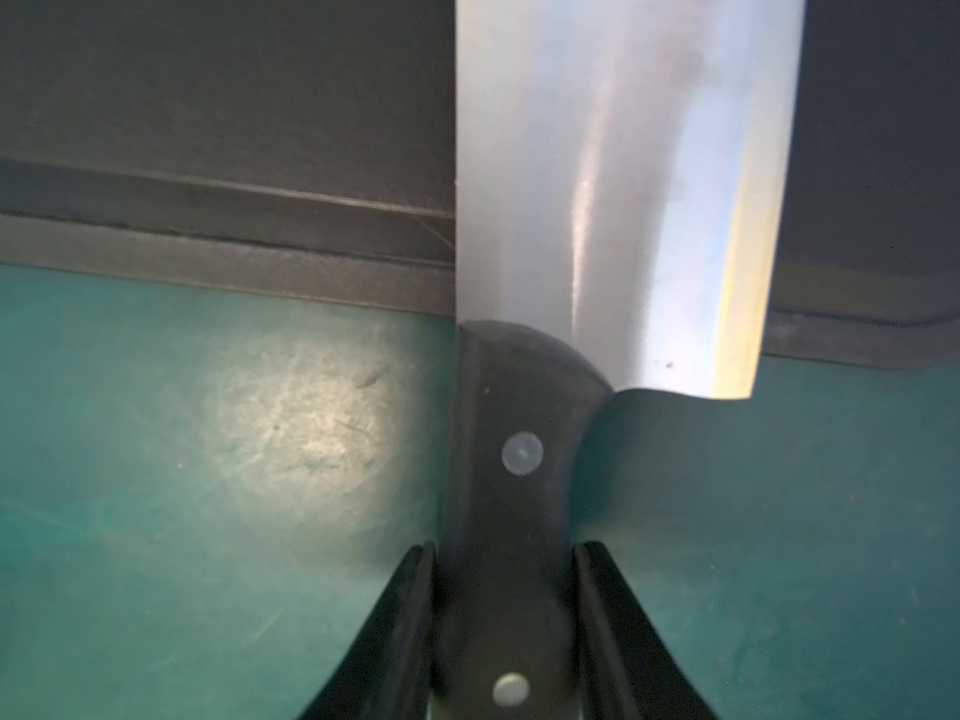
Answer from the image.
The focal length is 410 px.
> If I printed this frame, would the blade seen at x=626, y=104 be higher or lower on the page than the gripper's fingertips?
Higher.
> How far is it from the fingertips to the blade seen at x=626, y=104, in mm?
99mm.
